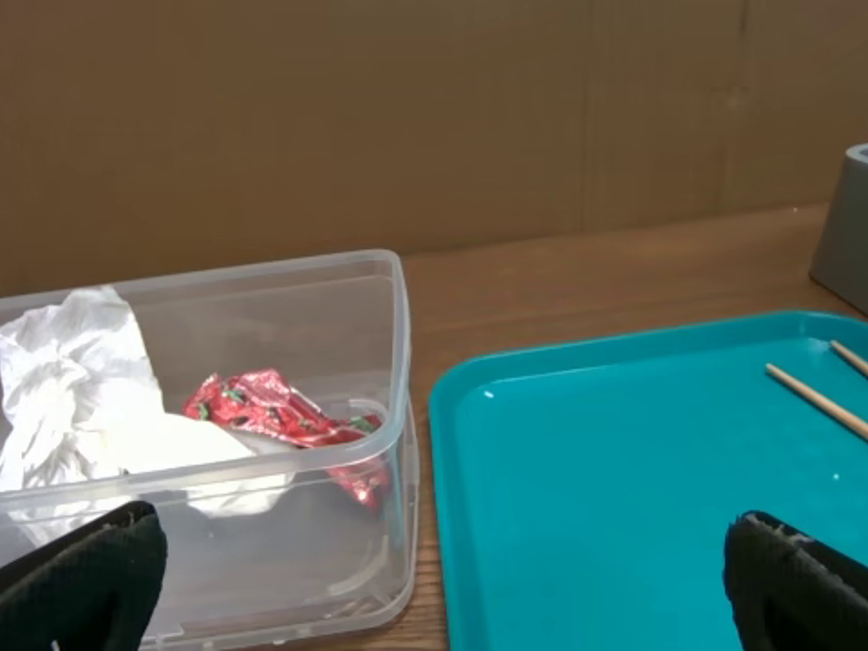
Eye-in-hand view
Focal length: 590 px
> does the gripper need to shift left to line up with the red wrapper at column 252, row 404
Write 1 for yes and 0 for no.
1
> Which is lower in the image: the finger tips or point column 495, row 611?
point column 495, row 611
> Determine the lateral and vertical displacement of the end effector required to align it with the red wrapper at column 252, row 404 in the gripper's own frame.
left by 4.5 inches / down by 4.7 inches
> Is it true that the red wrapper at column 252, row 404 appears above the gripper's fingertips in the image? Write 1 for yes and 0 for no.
1
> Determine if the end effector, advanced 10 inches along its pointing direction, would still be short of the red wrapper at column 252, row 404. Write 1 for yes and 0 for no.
0
